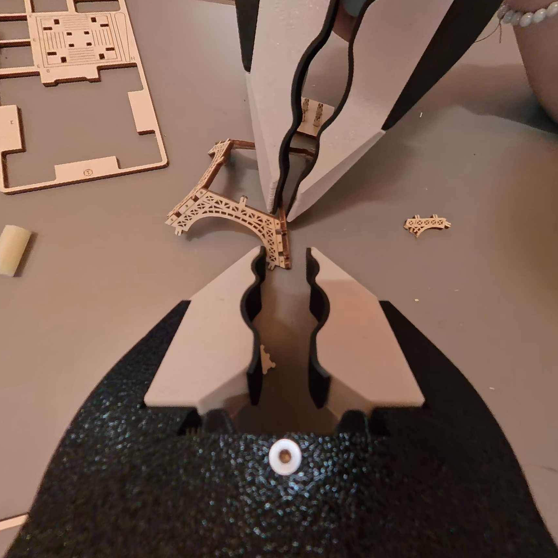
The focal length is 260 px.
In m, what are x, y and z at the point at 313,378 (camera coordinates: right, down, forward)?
(0.011, 0.029, 0.077)

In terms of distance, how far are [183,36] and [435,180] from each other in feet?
0.71

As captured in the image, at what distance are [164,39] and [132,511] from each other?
0.893ft

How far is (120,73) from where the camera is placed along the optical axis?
0.18 meters

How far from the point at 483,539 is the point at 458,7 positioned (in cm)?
13.7

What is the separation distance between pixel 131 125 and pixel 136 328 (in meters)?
0.13

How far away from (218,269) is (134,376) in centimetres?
8.8

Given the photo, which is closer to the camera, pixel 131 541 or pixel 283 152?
pixel 131 541

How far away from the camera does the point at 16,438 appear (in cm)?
12.1

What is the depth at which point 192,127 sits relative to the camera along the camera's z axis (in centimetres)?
17.8

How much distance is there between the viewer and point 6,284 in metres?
0.14

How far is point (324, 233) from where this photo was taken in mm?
167

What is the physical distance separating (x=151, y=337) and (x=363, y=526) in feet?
0.23

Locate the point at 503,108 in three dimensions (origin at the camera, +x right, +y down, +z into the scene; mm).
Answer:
(194, -147, 218)

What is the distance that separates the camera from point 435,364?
71 millimetres

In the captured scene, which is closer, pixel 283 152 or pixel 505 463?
pixel 505 463

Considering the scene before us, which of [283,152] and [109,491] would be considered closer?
[109,491]

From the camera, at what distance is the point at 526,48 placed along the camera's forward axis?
184mm

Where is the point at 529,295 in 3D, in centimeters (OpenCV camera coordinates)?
(16.9, 1.1, 17.0)

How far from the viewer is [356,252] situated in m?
0.17

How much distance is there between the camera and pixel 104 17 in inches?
7.56
